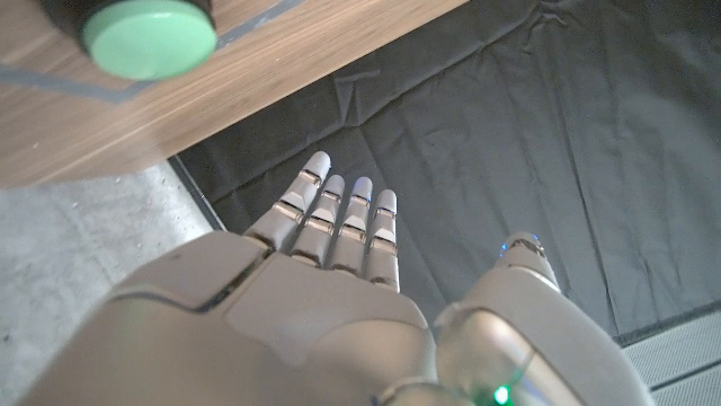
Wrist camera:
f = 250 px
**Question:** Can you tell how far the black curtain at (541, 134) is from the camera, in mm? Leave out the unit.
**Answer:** 522

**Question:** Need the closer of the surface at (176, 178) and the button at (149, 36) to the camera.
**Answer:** button at (149, 36)

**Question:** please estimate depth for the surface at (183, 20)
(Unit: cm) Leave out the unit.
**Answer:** 14

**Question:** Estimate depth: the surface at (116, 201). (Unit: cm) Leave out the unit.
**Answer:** 44

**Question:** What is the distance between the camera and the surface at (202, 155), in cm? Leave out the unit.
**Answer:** 53

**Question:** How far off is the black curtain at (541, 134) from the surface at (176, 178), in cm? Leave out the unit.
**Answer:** 80

